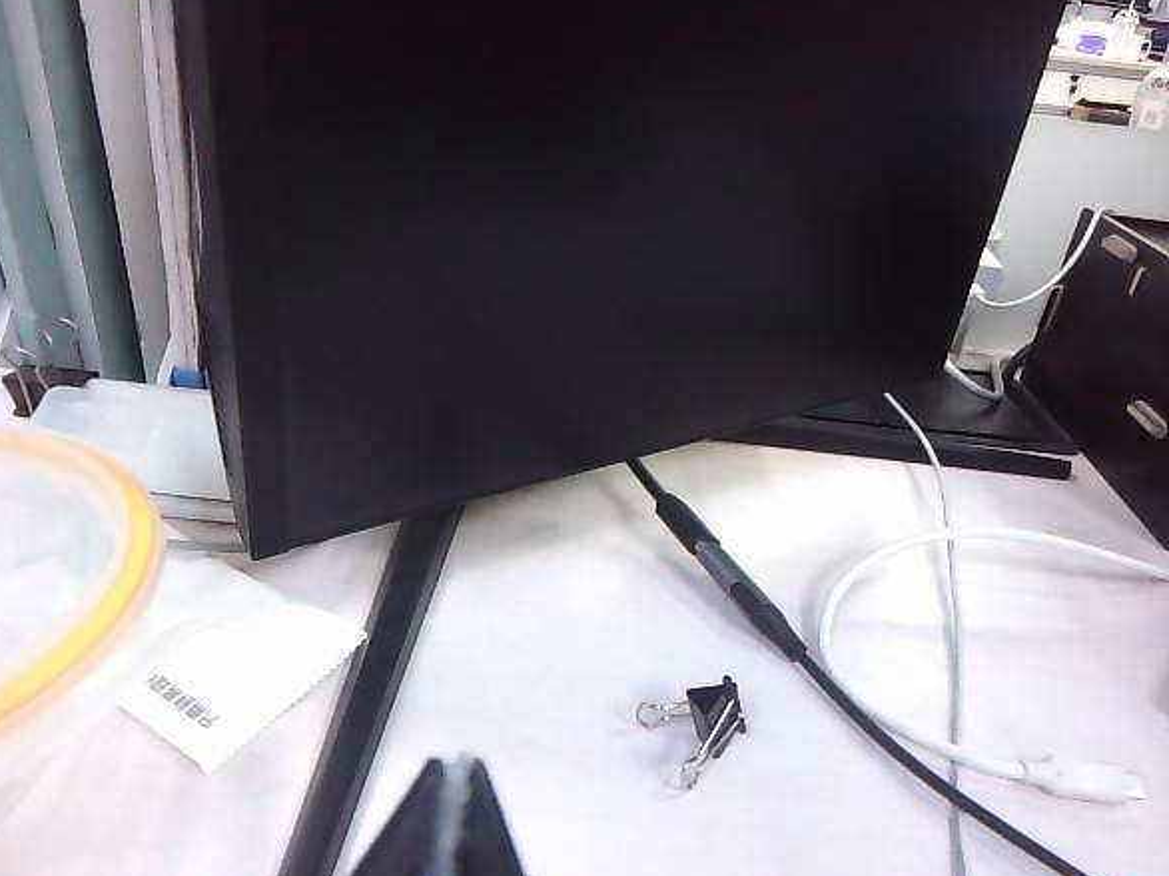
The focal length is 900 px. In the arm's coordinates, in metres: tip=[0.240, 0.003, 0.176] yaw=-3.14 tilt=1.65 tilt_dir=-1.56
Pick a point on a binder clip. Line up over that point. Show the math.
Binder clip: pixel (695, 713)
Where the gripper would land: below the picture
Error right in the picture ≈ 0.071 m
Error up in the picture ≈ 0.166 m
Picture right, in the arm's axes = (cos(yaw), sin(yaw)) = (cos(-3.14), sin(-3.14)) = (-1.000, -0.002)
Picture up, in the arm's axes = (-sin(yaw), cos(yaw)) = (0.002, -1.000)
Move = error right * picture right + error up * picture up = 0.071 * (-1.000, -0.002) + 0.166 * (0.002, -1.000) = (-0.071, -0.166) m
New position = tip + move = (0.240, 0.003) + (-0.071, -0.166) = (0.169, -0.163) m
Distance to move = sqrt((-0.071)^2 + (-0.166)^2) = 0.181 m
Already lined up (within 0.02 m)? 0.181 >= 0.02, so no
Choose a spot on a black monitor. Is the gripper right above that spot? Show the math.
Black monitor: pixel (611, 208)
Where the gripper would land: below the picture
Error right in the picture ≈ 0.028 m
Error up in the picture ≈ 0.243 m
Picture right, in the arm's axes = (cos(yaw), sin(yaw)) = (cos(-3.14), sin(-3.14)) = (-1.000, -0.002)
Picture up, in the arm's axes = (-sin(yaw), cos(yaw)) = (0.002, -1.000)
Move = error right * picture right + error up * picture up = 0.028 * (-1.000, -0.002) + 0.243 * (0.002, -1.000) = (-0.028, -0.243) m
New position = tip + move = (0.240, 0.003) + (-0.028, -0.243) = (0.212, -0.240) m
Distance to move = sqrt((-0.028)^2 + (-0.243)^2) = 0.245 m
Lined up (within 0.02 m)? 0.245 >= 0.02, so no
